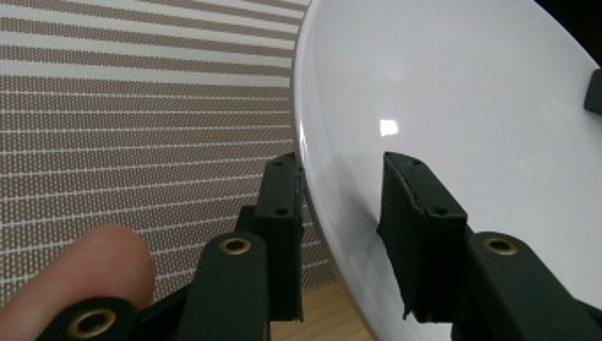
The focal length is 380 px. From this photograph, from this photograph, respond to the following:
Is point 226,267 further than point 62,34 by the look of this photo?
No

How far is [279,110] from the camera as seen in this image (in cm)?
28.7

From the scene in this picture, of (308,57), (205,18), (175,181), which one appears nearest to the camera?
(308,57)

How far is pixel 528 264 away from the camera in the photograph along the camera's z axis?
2.48 inches

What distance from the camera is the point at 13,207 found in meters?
0.176

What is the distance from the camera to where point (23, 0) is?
232 mm

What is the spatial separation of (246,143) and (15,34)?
14.6 cm

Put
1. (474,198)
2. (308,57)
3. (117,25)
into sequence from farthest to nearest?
(117,25), (474,198), (308,57)

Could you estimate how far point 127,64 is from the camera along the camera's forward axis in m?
0.244

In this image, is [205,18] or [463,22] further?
[205,18]

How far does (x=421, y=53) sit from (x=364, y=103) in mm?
49

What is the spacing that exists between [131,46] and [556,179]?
0.260 metres

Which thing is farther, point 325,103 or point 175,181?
point 175,181

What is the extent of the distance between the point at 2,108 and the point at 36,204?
2.23 inches

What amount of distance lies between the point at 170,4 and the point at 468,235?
29.4cm

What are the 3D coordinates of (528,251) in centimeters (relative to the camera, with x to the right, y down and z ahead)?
(4.0, 1.4, 6.6)

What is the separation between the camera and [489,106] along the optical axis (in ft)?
0.593

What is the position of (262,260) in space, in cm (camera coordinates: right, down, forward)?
(-0.7, 1.5, 6.6)

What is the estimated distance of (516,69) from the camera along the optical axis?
7.42 inches

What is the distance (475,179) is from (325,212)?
102 mm

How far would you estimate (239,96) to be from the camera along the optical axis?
0.275 meters

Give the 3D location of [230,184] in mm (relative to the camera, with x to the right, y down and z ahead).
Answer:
(-43, 9, 234)

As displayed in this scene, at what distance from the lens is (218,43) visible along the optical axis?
294 mm
